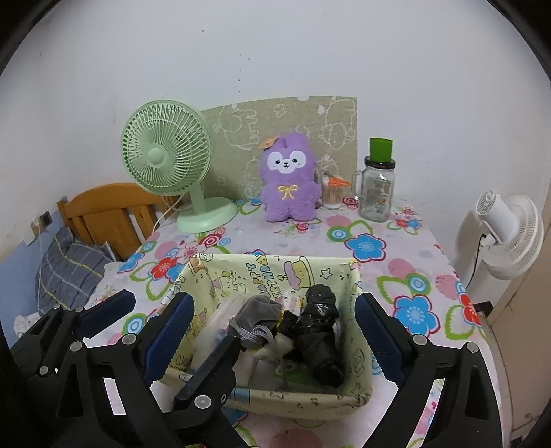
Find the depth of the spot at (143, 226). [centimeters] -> Roughly 72.7 centimeters
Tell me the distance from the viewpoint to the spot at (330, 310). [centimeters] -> Roughly 19.4 centimeters
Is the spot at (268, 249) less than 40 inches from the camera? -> Yes
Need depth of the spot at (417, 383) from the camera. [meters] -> Roughly 0.044 meters
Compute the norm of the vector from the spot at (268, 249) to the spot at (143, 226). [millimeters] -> Roughly 597 millimeters
